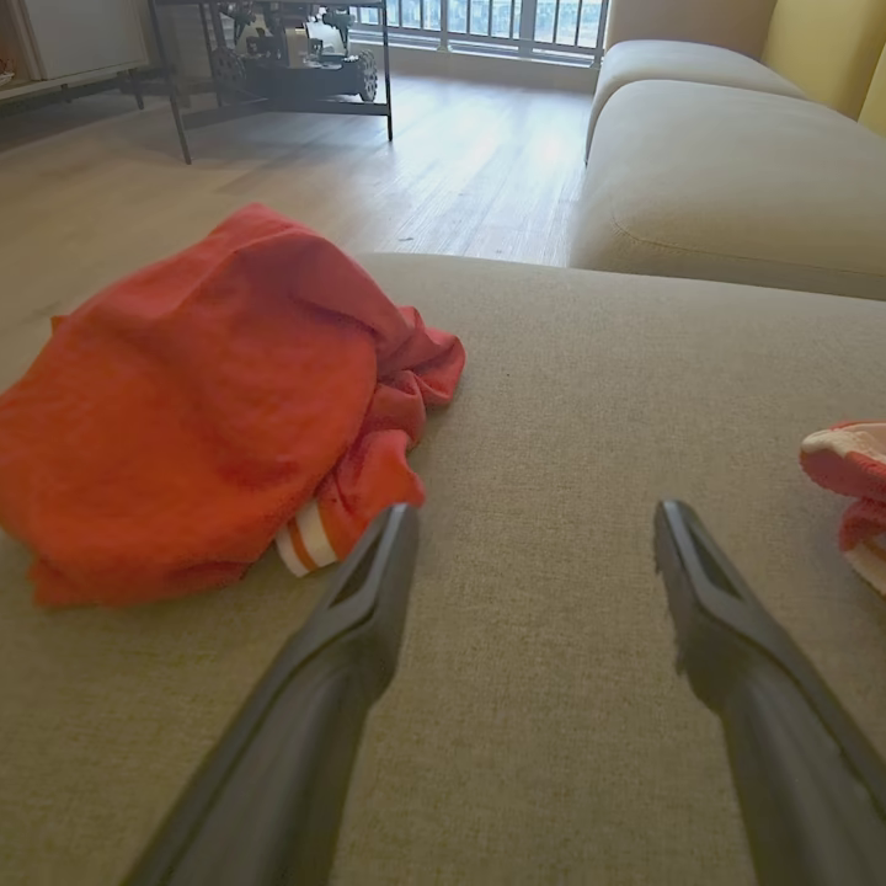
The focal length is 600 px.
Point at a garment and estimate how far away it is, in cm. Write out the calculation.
Position in the image: (201, 432)
Opposite edges: (32, 550), (396, 306)
Span in the image = √((396 - 32)² + (550 - 306)²) = 438 px
Physical span ≈ 14.4 cm
Distance from the camera = focal length · physical span / span in the image = 600 · 14.4 / 438 = 19.7 cm
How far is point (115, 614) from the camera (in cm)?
19.3
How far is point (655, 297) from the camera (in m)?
0.40
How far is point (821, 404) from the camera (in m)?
0.30
